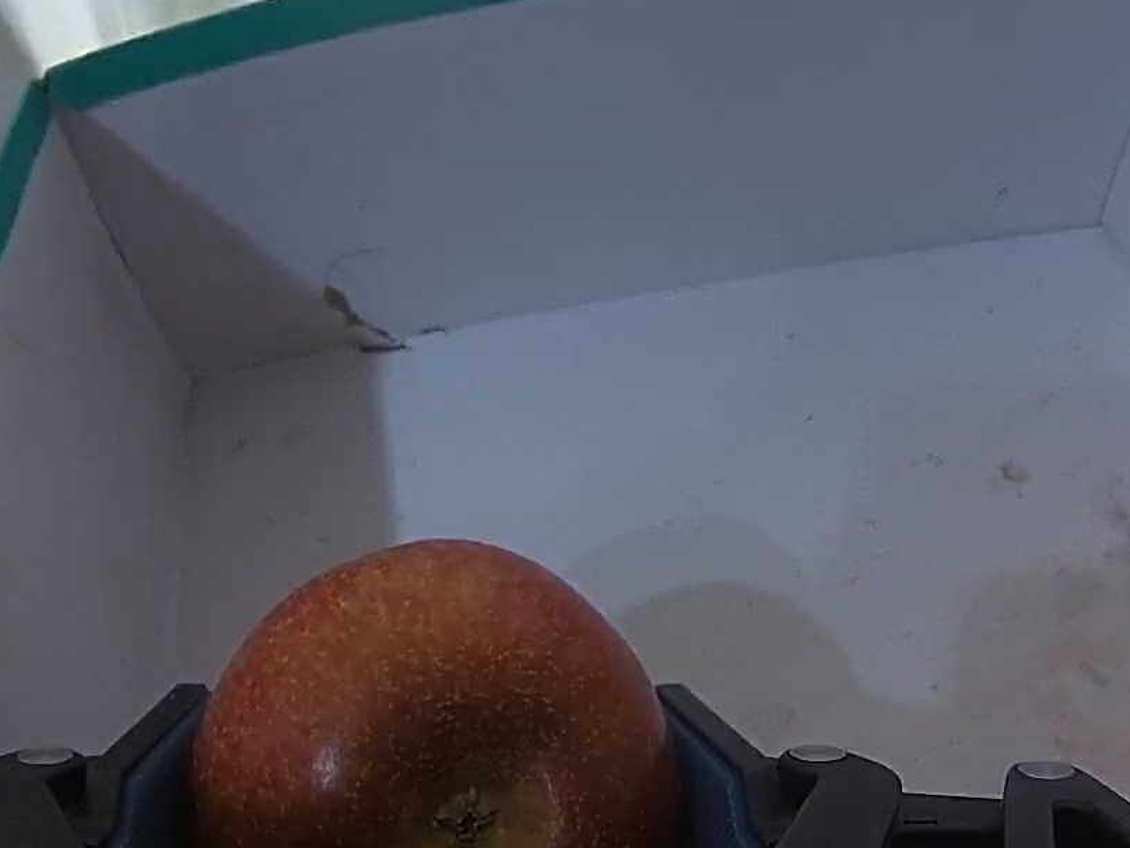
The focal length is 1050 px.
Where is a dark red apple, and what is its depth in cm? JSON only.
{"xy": [434, 774], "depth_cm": 10.1}
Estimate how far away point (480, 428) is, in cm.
26.2
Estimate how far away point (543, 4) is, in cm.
20.5
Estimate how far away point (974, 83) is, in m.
0.223
